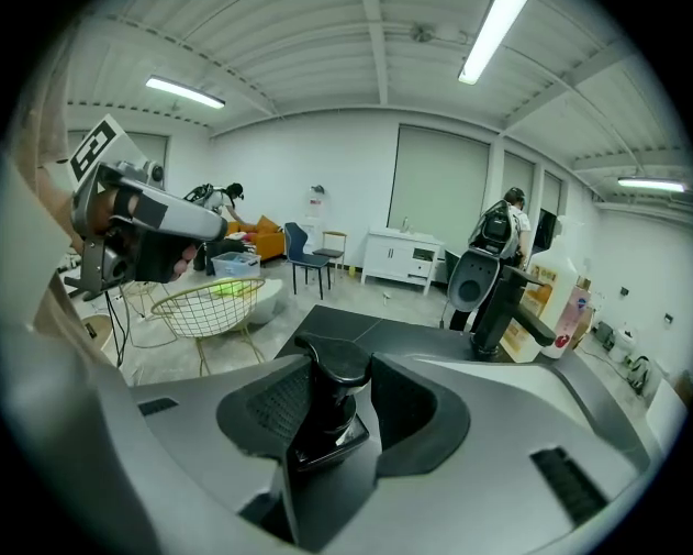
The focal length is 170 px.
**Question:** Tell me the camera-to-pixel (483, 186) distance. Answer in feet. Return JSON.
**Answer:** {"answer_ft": 6.8}

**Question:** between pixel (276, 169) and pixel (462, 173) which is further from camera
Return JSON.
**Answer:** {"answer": "pixel (276, 169)"}

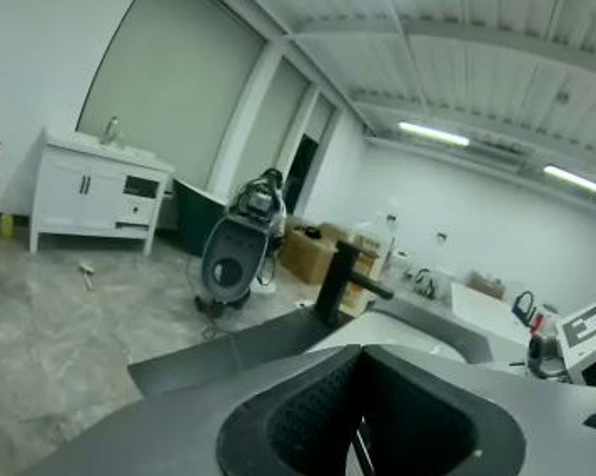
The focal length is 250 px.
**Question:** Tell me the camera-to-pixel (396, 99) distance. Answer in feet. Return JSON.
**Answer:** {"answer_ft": 11.3}

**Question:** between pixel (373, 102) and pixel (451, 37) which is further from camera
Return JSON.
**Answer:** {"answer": "pixel (373, 102)"}

